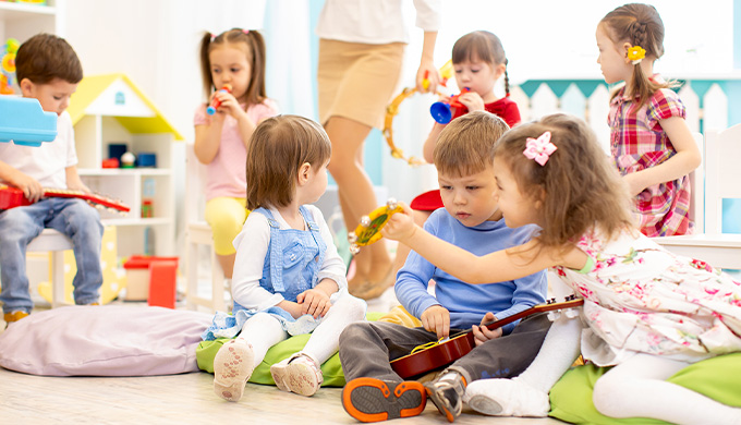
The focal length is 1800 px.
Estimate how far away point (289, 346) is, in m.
3.594
